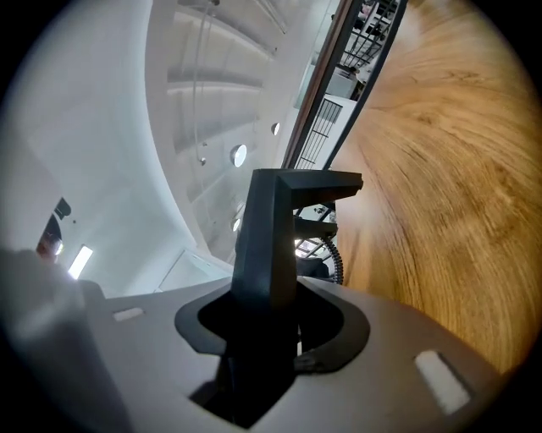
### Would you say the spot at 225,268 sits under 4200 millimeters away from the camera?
yep

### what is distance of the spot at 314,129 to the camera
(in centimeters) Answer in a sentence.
The range from the camera to the spot at 314,129 is 540.0 centimeters.

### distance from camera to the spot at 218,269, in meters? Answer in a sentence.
The spot at 218,269 appears at a camera distance of 2.418 meters.

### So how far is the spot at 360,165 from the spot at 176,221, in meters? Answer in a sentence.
Between the spot at 360,165 and the spot at 176,221, the distance is 2.736 meters.

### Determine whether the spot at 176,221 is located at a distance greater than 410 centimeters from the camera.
nope

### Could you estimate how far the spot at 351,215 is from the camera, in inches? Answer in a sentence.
The estimated depth of the spot at 351,215 from the camera is 10.0 inches.

